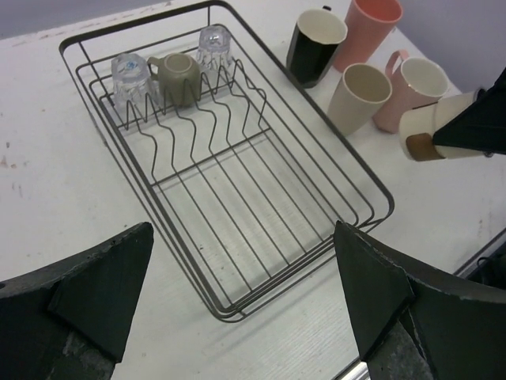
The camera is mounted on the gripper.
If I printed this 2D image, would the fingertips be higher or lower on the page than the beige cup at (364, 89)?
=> In the 2D image, the fingertips appear lower than the beige cup at (364, 89).
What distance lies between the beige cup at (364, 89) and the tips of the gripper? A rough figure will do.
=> Right now, the beige cup at (364, 89) is 0.44m from the gripper tips.
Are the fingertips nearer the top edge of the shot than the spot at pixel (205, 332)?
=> Yes.
